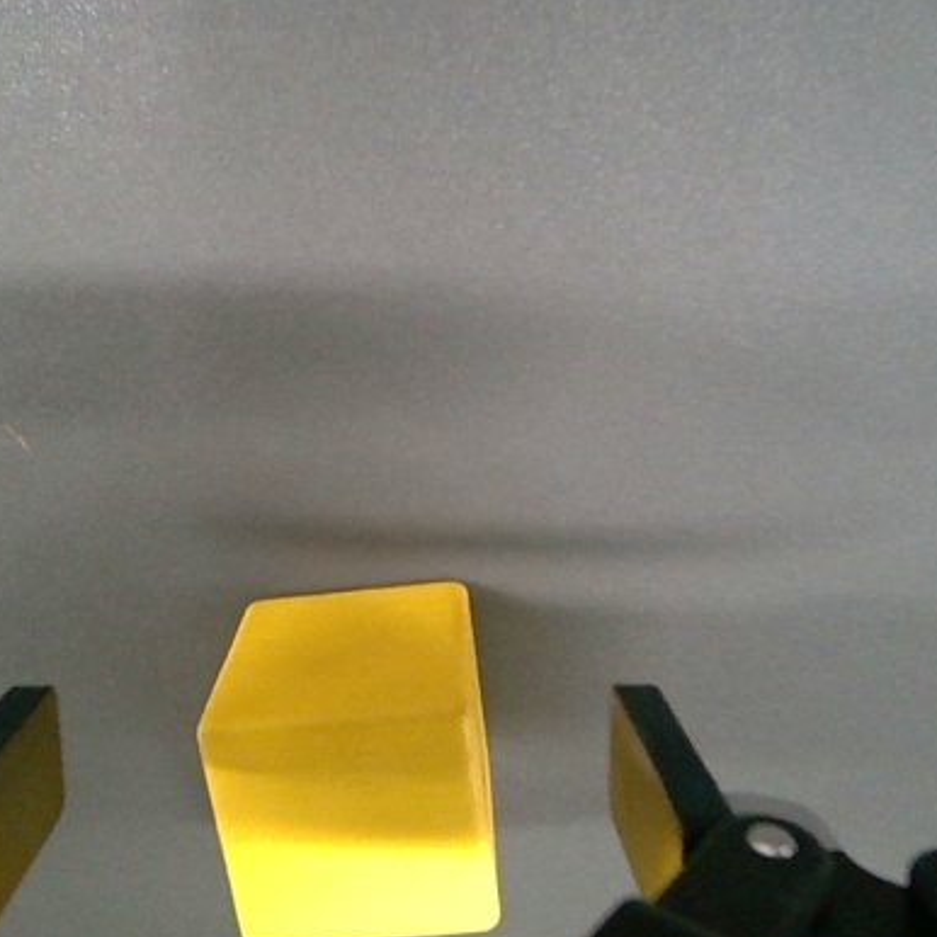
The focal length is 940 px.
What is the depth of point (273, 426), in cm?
20.3
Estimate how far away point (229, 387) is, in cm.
20.2
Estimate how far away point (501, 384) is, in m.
0.199
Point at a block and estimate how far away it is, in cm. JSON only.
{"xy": [341, 729], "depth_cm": 16.2}
